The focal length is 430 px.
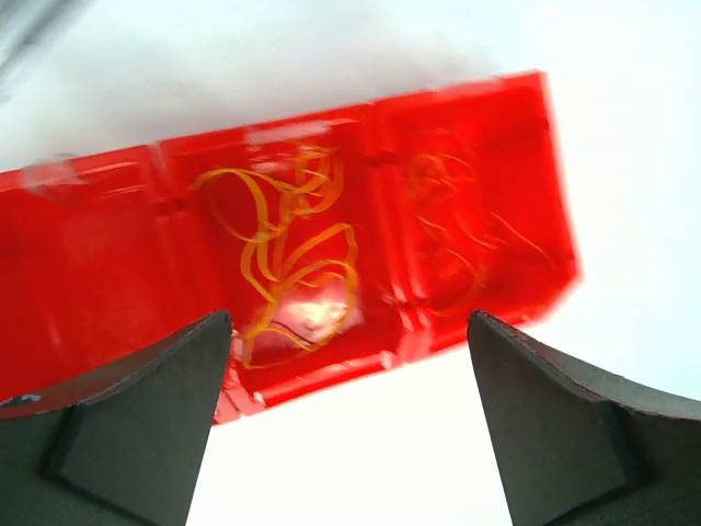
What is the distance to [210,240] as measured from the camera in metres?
0.30

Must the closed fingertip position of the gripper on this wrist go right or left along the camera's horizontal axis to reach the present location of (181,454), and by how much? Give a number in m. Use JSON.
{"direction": "left", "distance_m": 0.041}

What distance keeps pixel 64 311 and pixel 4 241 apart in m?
0.06

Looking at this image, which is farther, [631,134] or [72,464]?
[631,134]

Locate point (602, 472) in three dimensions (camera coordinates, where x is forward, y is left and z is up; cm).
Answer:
(6.9, -4.1, -3.3)

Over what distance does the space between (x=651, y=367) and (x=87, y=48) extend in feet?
1.73

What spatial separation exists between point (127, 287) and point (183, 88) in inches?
5.63

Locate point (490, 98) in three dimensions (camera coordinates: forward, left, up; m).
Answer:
(0.265, -0.085, 0.107)

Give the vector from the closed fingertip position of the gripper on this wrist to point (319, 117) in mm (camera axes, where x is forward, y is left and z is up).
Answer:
(88, 17, 101)

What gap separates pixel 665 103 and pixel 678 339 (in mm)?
217

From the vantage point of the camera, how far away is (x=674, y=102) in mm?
382

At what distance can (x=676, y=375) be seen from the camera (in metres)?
0.41

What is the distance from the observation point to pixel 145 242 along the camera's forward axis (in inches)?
11.56

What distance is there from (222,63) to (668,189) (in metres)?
0.40

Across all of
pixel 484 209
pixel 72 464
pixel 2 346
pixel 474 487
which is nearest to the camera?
pixel 72 464

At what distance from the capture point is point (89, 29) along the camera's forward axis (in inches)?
11.11

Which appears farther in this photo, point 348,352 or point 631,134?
point 631,134

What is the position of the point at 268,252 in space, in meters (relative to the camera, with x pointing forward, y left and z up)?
(0.305, 0.060, 0.012)

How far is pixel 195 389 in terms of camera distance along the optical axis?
11.5 cm

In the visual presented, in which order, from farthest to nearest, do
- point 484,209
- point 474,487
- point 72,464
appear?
point 474,487 > point 484,209 > point 72,464

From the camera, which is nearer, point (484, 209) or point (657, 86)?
point (484, 209)

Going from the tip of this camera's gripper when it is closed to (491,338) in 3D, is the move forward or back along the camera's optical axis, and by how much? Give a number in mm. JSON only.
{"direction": "back", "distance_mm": 25}

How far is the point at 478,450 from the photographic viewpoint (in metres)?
0.36

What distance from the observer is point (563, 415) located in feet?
0.27

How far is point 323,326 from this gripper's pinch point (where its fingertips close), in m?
0.17

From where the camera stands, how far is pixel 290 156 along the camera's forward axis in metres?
0.30

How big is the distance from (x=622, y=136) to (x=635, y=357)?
201 millimetres
